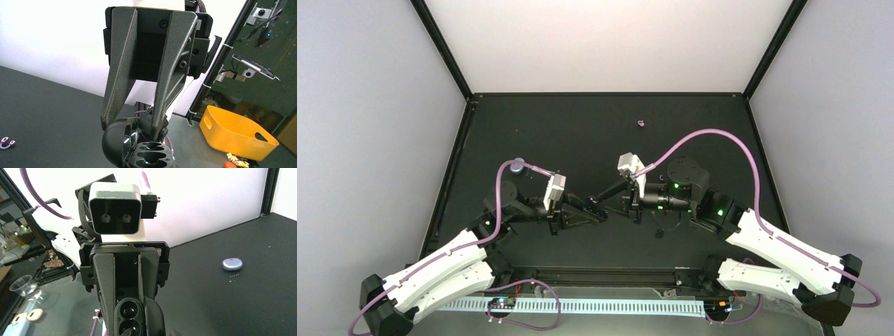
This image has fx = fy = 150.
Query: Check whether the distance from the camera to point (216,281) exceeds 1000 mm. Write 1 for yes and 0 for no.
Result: 0
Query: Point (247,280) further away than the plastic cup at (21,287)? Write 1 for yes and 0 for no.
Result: 0
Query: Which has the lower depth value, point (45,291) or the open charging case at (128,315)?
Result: The open charging case at (128,315) is the nearer one.
